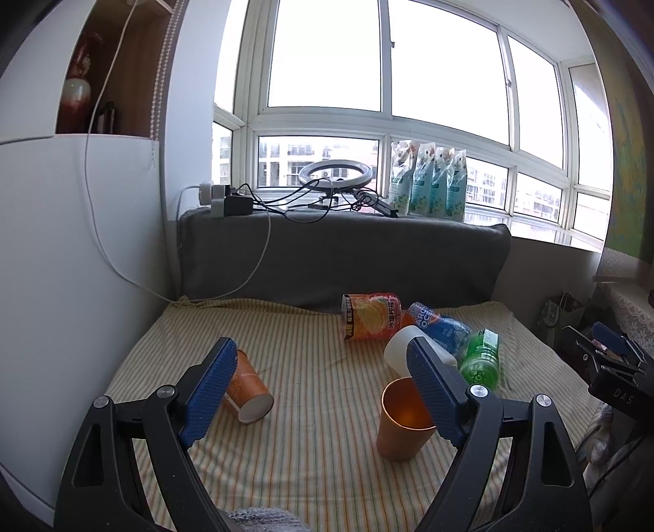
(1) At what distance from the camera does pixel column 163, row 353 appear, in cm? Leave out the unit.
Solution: 36.5
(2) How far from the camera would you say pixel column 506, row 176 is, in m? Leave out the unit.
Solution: 1.259
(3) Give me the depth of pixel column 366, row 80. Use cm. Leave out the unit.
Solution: 105.4
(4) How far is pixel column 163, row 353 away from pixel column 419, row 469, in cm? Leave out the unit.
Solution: 43.1
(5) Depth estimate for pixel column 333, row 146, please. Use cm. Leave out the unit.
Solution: 122.2
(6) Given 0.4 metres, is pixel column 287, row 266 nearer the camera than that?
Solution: No
